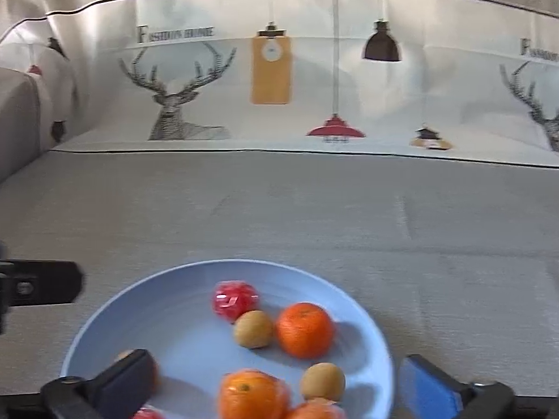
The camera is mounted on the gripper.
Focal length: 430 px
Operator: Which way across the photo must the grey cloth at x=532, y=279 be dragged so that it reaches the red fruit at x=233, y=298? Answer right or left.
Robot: Left.
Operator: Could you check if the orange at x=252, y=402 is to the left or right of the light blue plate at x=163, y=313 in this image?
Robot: Right.
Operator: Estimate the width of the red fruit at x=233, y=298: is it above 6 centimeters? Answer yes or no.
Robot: No.
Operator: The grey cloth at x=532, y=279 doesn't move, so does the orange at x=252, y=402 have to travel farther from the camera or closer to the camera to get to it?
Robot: Farther.
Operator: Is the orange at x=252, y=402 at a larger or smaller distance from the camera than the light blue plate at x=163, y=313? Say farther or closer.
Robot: Closer.
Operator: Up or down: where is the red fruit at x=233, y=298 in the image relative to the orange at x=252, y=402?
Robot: Up.
